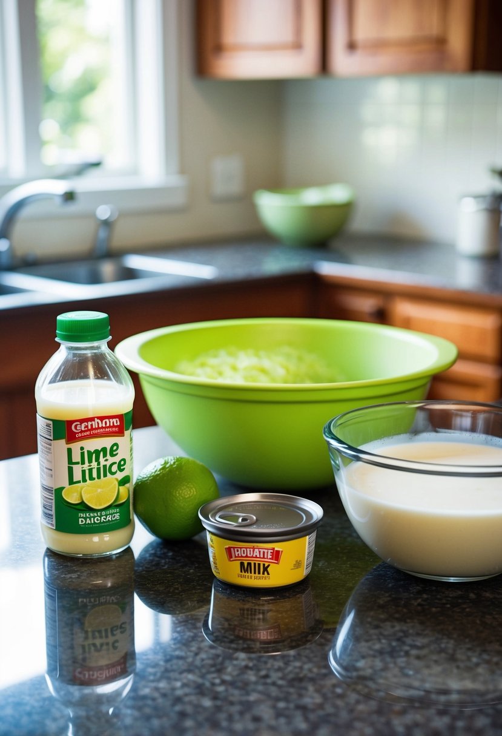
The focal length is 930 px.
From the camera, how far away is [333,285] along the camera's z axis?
2742 millimetres

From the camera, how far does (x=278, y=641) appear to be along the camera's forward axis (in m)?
0.71

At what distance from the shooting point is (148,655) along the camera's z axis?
2.27 feet

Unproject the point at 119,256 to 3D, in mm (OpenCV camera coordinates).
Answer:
(-429, -363, 3025)

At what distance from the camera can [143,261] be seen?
292 centimetres

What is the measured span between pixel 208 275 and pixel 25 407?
699 millimetres

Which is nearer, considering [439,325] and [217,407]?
[217,407]

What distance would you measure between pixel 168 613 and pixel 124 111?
271 centimetres

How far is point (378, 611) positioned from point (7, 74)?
2.50 metres

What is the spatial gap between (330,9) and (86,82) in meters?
0.86

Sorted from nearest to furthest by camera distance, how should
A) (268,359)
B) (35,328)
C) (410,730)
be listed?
(410,730) → (268,359) → (35,328)

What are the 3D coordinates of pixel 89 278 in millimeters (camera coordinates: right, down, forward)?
(-503, -279, 2891)

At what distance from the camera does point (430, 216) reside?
3.23 metres

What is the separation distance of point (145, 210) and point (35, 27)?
0.69m

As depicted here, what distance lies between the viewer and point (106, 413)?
0.83 m

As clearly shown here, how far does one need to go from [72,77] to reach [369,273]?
1231 millimetres

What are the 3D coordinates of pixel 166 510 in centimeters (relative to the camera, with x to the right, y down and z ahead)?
(-8, 14, 88)

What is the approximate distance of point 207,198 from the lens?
341 cm

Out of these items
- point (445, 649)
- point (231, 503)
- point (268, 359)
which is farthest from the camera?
point (268, 359)

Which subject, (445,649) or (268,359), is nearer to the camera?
(445,649)

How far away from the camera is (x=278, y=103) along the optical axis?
11.7ft

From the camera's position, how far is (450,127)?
309cm
